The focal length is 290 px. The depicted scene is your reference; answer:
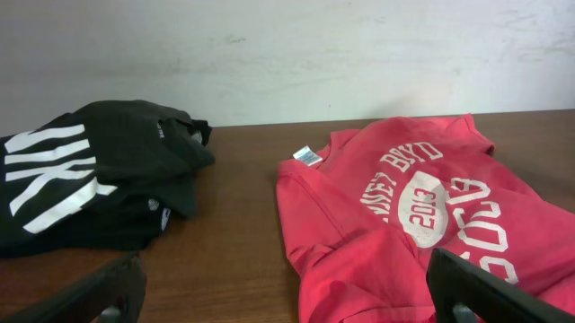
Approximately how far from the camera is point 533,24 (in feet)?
1.869

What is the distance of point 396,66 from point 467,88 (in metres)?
0.175

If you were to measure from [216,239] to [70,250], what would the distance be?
162 mm

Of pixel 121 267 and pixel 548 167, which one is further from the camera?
pixel 548 167

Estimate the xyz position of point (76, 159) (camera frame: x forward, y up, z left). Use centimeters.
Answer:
(33.6, 0.3, 24.7)

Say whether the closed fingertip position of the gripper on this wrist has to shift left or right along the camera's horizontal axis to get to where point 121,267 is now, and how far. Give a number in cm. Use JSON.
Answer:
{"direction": "left", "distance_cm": 4.7}

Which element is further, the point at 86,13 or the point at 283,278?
the point at 86,13

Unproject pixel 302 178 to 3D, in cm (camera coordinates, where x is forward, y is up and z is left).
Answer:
(41.1, -2.4, -1.9)

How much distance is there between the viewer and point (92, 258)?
1.030 feet

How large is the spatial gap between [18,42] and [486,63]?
888 mm

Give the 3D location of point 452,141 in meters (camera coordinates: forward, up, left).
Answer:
(0.527, 0.038, -0.297)

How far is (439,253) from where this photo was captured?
0.089 metres

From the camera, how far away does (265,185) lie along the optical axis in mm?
430

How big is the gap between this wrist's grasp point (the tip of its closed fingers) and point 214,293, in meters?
0.215

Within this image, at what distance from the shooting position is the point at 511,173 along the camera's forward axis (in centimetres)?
40.9

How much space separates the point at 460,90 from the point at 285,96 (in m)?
0.379

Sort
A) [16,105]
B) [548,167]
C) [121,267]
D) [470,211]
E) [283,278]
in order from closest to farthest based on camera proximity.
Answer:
[121,267]
[283,278]
[470,211]
[548,167]
[16,105]

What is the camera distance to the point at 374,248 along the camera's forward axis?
30.3 cm

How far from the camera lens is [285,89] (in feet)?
1.942

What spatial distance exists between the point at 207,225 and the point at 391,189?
252 mm

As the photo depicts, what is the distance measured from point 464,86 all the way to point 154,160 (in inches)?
24.57

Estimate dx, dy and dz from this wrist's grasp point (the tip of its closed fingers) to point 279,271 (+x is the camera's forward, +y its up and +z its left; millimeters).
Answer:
(202, -78, 8)

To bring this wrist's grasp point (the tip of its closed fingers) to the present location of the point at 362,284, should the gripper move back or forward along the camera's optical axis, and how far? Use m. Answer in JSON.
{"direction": "forward", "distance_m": 0.181}

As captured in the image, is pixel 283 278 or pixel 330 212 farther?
pixel 330 212

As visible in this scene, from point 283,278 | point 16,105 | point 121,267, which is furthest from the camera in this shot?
point 16,105

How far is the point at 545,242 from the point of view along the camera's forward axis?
29.3 cm

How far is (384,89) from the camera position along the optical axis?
0.609 meters
